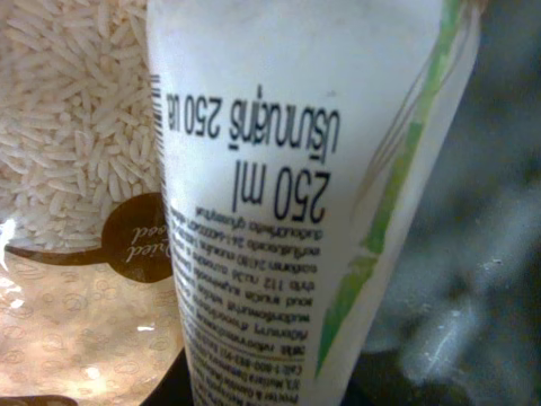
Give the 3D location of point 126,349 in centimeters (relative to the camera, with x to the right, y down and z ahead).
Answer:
(-3.7, 3.8, 9.3)

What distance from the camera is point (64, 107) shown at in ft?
0.239

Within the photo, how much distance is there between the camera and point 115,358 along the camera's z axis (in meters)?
0.094

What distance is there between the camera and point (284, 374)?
0.175ft

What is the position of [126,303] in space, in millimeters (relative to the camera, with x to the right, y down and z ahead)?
(-35, 25, 88)

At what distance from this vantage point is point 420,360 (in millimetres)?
110

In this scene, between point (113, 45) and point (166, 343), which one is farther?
point (166, 343)

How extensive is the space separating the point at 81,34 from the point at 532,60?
97mm

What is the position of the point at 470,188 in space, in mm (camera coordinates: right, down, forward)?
(51, -4, 94)

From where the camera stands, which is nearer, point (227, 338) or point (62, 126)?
point (227, 338)

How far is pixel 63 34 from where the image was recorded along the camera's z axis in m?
0.068

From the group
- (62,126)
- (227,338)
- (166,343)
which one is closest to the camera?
(227,338)

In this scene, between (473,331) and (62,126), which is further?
(473,331)

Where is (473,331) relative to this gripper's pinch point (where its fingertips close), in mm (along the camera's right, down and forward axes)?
(62, 3, 10)

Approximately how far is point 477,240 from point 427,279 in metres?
0.016

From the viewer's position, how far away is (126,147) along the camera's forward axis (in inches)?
3.05

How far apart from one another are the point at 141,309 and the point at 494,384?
0.101m

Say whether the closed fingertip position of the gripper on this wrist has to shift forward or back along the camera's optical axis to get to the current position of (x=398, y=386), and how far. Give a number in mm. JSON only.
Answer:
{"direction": "forward", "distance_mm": 19}

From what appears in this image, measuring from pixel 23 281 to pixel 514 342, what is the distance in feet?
0.416

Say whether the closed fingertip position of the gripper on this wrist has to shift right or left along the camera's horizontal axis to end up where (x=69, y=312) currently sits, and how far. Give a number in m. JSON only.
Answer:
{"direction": "left", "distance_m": 0.045}

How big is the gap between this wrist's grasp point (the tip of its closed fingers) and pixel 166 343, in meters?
0.024

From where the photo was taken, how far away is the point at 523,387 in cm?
10.1

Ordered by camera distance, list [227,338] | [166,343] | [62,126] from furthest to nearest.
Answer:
[166,343], [62,126], [227,338]

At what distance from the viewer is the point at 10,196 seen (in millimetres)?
78

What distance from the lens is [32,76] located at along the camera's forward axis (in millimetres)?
71

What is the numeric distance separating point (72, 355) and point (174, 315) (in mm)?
28
